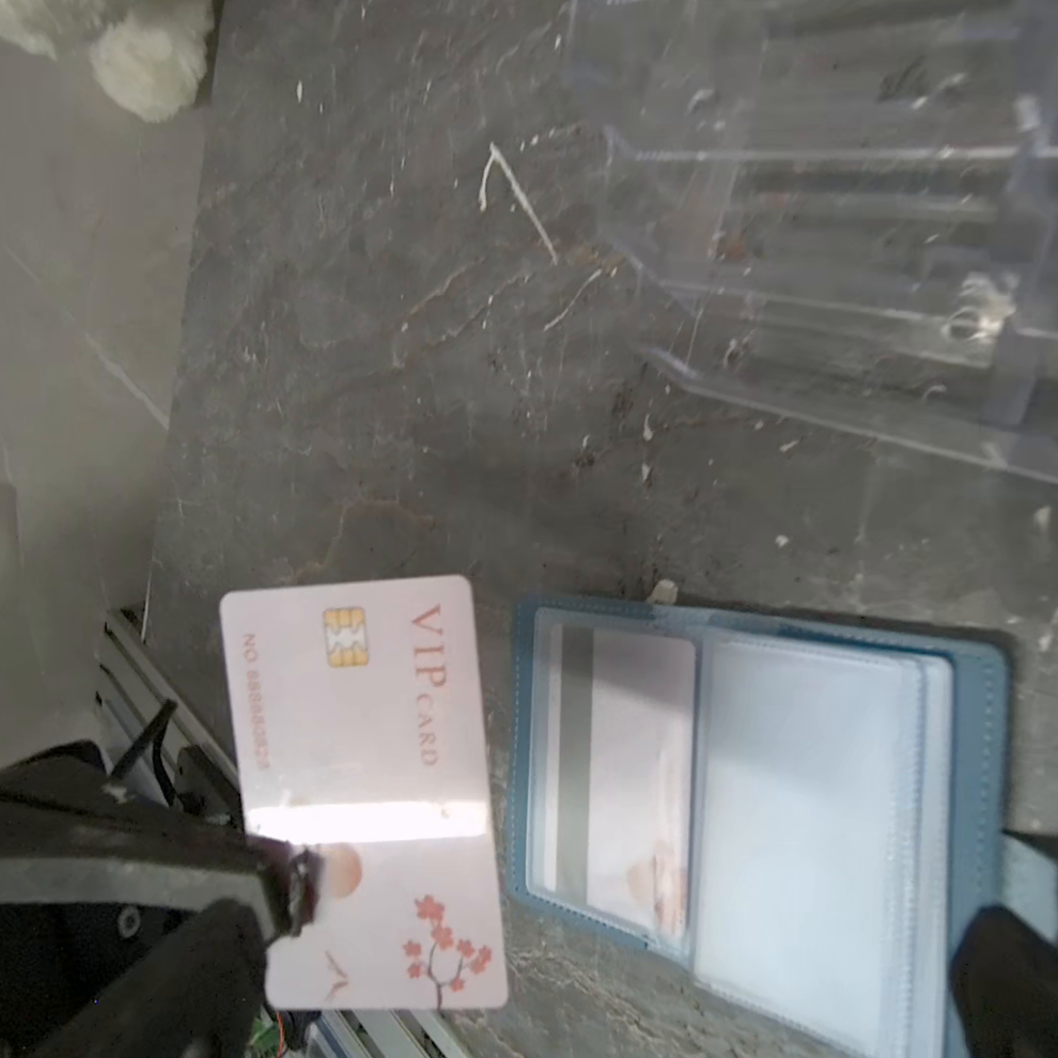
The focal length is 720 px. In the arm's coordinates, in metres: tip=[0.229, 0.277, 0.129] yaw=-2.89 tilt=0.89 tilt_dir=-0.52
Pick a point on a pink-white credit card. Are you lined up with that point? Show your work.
Pink-white credit card: at (353, 662)
Going straight down, the gripper lands at: (898, 784)
Offset right in the picture ≈ -0.074 m
Offset up in the picture ≈ 0.031 m
Picture right, in the arm's axes = (cos(yaw), sin(yaw)) = (cos(-2.89), sin(-2.89)) = (-0.969, -0.249)
Picture up, in the arm's axes = (-sin(yaw), cos(yaw)) = (0.249, -0.969)
Move = offset right × picture right + offset up × picture up = -0.074 × (-0.969, -0.249) + 0.031 × (0.249, -0.969) = (0.079, -0.012) m
Target = tip + move = (0.229, 0.277) + (0.079, -0.012) = (0.308, 0.265) m
Length of the move = √(0.079² + (-0.012)²) = 0.080 m
Lined up (within 0.02 m)? 0.080 ≥ 0.02, so no
